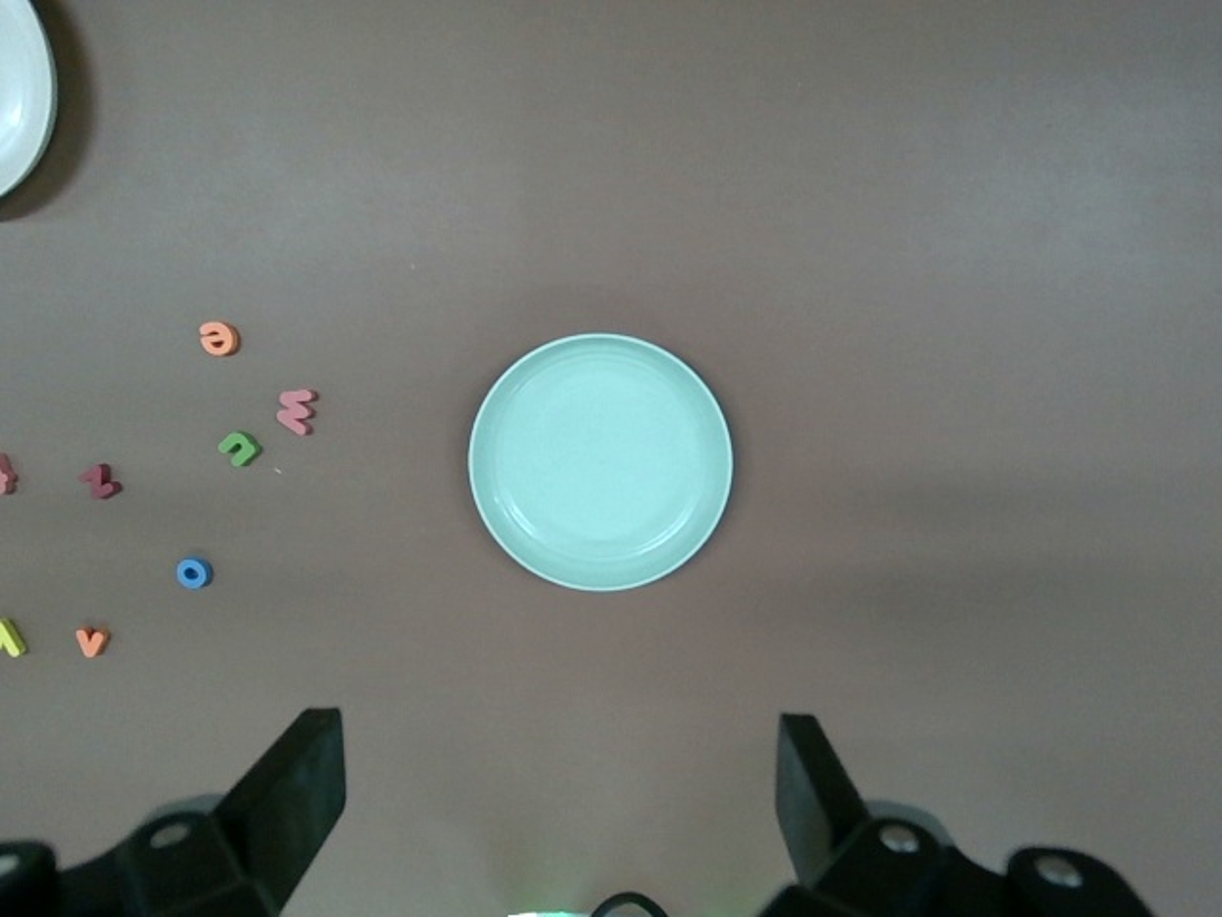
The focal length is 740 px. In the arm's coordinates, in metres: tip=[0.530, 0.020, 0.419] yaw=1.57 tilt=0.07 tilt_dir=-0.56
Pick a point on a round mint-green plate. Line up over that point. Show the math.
Round mint-green plate: pixel (600, 463)
Spot straight below the gripper: (617, 443)
Offset right in the image: about -0.014 m
Offset up in the image: about -0.016 m
Image right, in the arm's axes = (cos(yaw), sin(yaw)) = (cos(1.57), sin(1.57)) = (0.001, 1.000)
Image up, in the arm's axes = (-sin(yaw), cos(yaw)) = (-1.000, 0.001)
Move = offset right * image right + offset up * image up = -0.014 * (0.001, 1.000) + (-0.016) * (-1.000, 0.001) = (0.016, -0.014) m
New position = tip + move = (0.530, 0.020) + (0.016, -0.014) = (0.546, 0.006) m
Distance to move = sqrt(0.016^2 + (-0.014)^2) = 0.021 m
Lined up before the move (within 0.02 m)? 0.021 >= 0.02, so no
